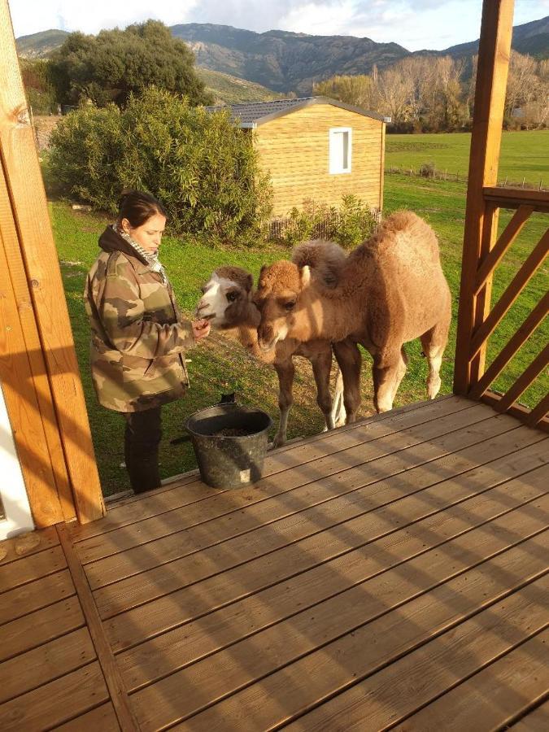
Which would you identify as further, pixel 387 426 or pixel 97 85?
pixel 97 85

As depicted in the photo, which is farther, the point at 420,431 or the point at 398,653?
the point at 420,431

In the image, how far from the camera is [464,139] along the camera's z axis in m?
46.1

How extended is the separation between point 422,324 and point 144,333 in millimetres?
2766

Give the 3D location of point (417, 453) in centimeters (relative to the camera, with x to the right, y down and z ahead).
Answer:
(97, 59, 359)

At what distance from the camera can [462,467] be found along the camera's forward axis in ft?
11.2

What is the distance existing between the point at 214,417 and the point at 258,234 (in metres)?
12.5

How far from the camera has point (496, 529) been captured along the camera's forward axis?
9.29 ft

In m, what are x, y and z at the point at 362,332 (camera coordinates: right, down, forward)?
(0.72, -0.28, 4.32)

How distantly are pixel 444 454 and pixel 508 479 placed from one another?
1.43 feet

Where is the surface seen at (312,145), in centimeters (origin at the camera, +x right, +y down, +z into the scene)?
(124, -715, 1709)

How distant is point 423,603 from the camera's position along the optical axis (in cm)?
236

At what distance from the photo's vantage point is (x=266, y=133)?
15.8 meters

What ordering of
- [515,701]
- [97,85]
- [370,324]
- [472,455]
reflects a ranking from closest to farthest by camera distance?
[515,701] < [472,455] < [370,324] < [97,85]

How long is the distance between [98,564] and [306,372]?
4887 mm

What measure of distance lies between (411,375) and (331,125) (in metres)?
12.5

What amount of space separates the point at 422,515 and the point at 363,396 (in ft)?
12.2

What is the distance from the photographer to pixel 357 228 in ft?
51.2

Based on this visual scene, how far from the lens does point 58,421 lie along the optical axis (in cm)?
279

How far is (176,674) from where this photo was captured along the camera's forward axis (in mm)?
2062

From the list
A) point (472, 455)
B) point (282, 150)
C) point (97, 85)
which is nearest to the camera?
point (472, 455)

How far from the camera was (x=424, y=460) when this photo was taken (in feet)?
11.5

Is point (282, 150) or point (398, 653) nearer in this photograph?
point (398, 653)
